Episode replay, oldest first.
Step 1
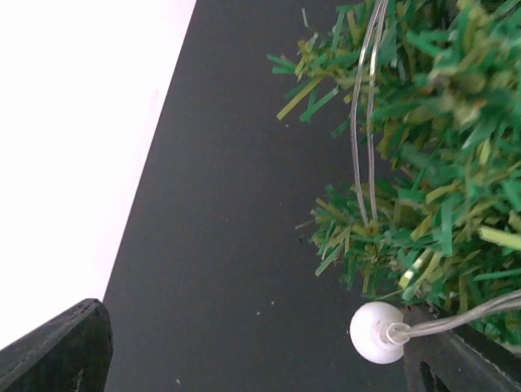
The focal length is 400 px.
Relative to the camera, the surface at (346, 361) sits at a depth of 33.3 cm.
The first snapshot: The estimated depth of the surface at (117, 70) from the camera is 51.2 cm.
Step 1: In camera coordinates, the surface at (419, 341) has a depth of 8.9 cm.
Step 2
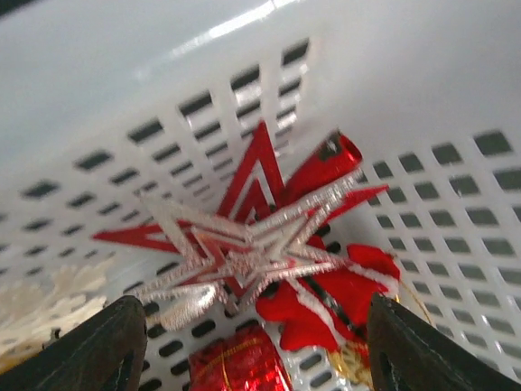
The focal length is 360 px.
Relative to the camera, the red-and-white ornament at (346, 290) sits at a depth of 14.8 cm.
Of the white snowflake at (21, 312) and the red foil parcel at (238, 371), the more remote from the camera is the red foil parcel.
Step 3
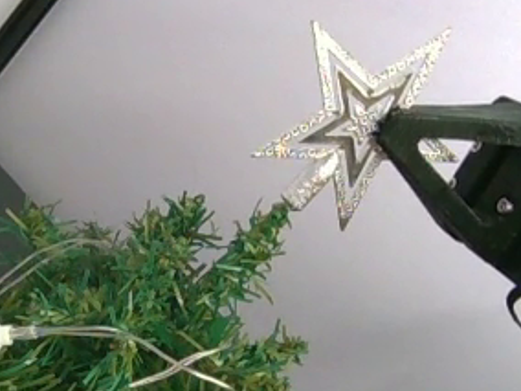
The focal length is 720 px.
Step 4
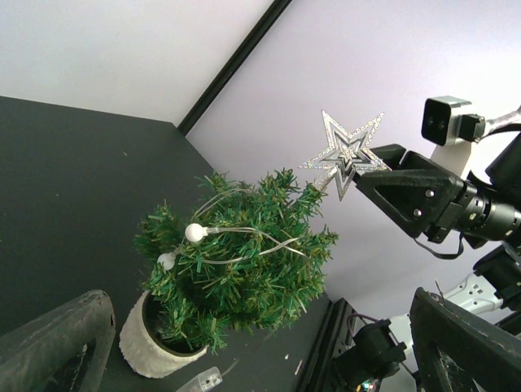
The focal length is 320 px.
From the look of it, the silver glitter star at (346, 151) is 30.4 cm from the camera.
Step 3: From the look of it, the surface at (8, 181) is 92.0 cm from the camera.
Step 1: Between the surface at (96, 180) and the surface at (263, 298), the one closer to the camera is the surface at (263, 298).
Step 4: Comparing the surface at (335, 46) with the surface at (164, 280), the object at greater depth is the surface at (335, 46).
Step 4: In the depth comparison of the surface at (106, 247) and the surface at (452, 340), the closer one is the surface at (452, 340).
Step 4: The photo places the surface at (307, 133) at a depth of 93.3 cm.
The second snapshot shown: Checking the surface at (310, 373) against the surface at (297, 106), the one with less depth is the surface at (297, 106).
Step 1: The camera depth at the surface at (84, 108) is 49.1 cm.
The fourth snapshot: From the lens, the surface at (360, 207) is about 90.3 cm away.
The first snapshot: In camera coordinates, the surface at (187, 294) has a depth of 46.0 cm.
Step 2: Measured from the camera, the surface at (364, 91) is 10.5 cm away.
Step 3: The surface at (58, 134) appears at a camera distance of 100.4 cm.
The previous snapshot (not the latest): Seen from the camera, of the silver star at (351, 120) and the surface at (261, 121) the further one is the surface at (261, 121).
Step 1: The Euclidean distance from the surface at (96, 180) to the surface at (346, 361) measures 38.2 cm.
